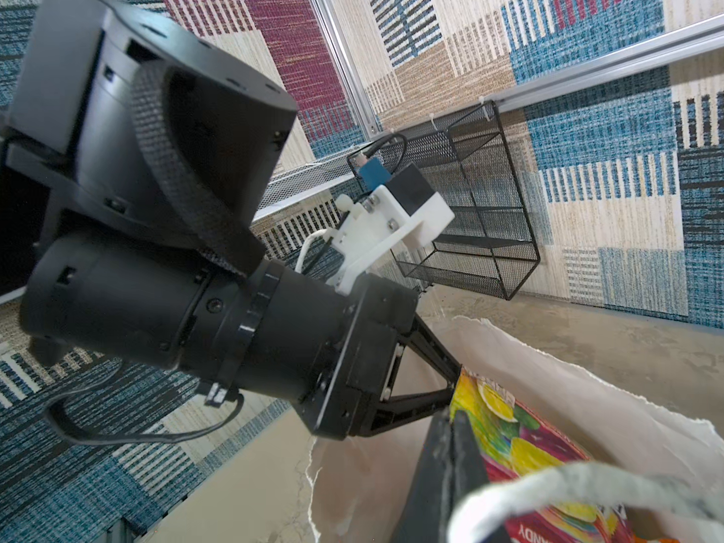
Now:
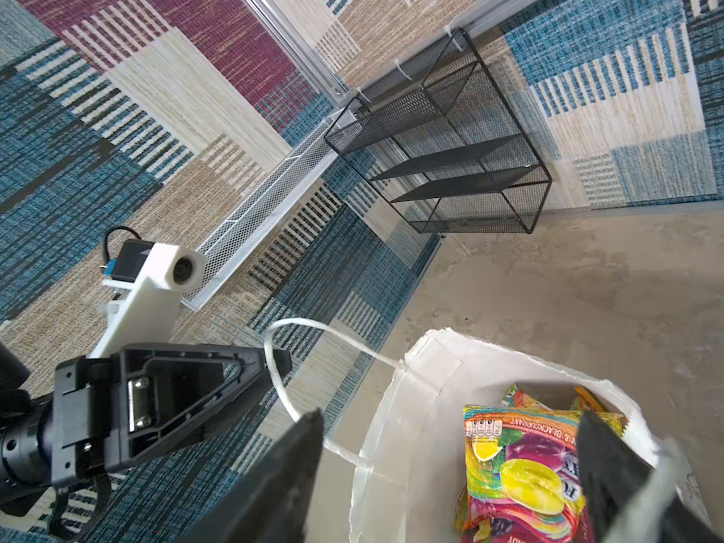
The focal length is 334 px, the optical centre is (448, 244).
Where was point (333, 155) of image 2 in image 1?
[350, 176]
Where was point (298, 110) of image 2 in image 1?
[333, 130]
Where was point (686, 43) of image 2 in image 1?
[675, 169]
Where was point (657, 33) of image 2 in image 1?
[653, 154]
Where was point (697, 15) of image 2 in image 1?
[687, 147]
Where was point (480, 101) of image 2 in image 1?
[493, 172]
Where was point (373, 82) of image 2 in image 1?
[406, 128]
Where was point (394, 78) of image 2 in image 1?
[425, 128]
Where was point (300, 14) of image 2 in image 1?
[364, 58]
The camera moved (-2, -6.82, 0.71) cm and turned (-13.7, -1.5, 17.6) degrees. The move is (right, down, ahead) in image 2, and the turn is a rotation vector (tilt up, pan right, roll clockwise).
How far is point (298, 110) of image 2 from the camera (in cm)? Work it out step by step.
Match in image 1: (333, 130)
Lens distortion: small, but non-square pixels can throw off triangulation
Depth: about 73.0 cm
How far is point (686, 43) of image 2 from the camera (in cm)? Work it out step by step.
Match in image 1: (675, 169)
Lens distortion: small, but non-square pixels can throw off triangulation
Depth: about 40.5 cm
